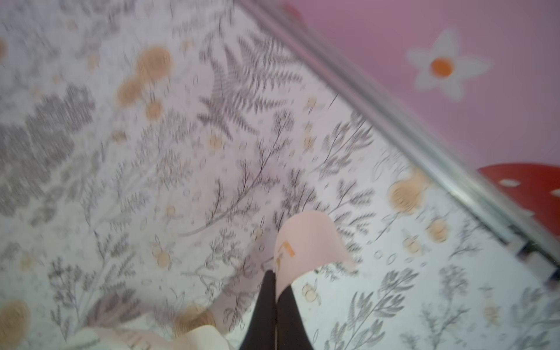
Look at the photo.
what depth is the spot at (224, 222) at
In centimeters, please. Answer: Maybe 19.1cm.
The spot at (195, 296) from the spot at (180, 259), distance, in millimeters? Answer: That's roughly 35mm.
